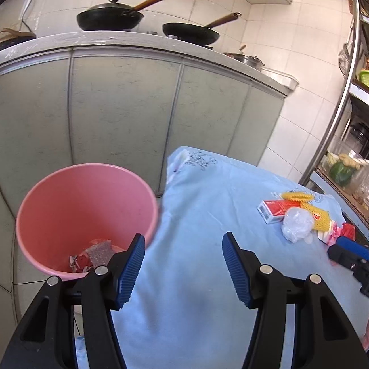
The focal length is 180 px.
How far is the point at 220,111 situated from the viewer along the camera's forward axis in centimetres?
76.1

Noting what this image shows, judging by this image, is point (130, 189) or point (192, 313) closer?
point (192, 313)

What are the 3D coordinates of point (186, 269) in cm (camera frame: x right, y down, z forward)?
(0.2, 10.1, 19.0)

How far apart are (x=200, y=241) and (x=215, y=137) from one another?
0.708 metres

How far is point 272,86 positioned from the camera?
783mm

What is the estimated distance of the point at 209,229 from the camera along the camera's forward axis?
0.822ft

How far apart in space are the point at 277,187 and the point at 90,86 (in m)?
0.621

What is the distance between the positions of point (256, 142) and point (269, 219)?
2.931ft

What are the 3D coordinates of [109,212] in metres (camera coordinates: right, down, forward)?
(-0.160, 0.059, 0.345)

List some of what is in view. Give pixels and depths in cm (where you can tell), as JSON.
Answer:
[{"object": "crumpled clear plastic wad", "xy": [297, 224]}, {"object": "pale cabinet doors", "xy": [118, 113], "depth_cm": 55.1}, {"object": "yellow foam net sleeve", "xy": [316, 217]}]

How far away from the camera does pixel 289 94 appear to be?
0.876 meters

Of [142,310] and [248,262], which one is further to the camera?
[142,310]

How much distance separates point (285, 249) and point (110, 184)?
1.103ft

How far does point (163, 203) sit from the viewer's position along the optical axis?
0.865 feet

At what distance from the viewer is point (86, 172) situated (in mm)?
291

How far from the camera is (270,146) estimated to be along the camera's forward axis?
109.7cm

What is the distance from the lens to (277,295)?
0.056 meters

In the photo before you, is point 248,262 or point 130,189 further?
point 130,189
